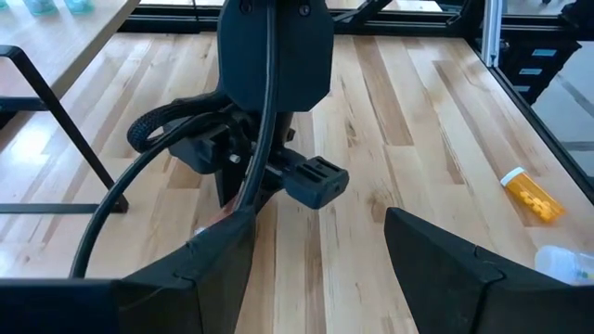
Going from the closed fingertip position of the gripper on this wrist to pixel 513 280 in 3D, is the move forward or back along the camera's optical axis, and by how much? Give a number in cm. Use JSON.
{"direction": "back", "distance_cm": 5.1}

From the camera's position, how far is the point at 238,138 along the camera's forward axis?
0.212 m

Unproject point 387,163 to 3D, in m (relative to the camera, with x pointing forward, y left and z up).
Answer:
(0.369, -0.109, 0.007)

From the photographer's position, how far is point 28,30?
0.861ft

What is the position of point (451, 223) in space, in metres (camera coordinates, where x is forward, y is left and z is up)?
(0.317, -0.162, -0.057)

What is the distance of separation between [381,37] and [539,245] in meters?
0.445

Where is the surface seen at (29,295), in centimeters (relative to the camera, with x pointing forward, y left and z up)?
(3.4, 3.1, -1.4)

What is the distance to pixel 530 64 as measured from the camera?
62.2 centimetres

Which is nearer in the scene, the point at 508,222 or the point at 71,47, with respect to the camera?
the point at 71,47

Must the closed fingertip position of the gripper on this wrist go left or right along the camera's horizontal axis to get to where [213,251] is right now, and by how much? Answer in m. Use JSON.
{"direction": "left", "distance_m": 0.030}

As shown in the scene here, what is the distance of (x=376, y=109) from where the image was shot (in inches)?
17.23

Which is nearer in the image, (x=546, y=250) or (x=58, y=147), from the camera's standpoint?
(x=546, y=250)

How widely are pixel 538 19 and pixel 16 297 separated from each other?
2.778ft

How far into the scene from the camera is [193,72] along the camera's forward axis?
0.483 m

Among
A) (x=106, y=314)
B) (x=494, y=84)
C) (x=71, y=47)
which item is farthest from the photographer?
(x=494, y=84)

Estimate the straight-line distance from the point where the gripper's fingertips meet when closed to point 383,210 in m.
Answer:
0.232

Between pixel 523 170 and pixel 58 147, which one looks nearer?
pixel 523 170

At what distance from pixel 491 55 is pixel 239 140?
1.731 ft

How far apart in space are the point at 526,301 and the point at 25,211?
413mm

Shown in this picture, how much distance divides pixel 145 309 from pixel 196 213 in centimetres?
28.9

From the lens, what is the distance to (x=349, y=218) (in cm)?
31.7

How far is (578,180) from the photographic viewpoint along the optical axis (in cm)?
36.0

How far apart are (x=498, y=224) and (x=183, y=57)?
52.1cm

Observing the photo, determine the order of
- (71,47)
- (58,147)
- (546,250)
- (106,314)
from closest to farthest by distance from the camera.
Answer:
(106,314)
(71,47)
(546,250)
(58,147)

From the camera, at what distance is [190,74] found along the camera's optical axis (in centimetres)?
48.0

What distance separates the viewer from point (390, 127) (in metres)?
0.412

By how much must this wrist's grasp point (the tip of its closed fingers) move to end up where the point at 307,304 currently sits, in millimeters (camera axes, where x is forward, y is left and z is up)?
(151, 3, -99)
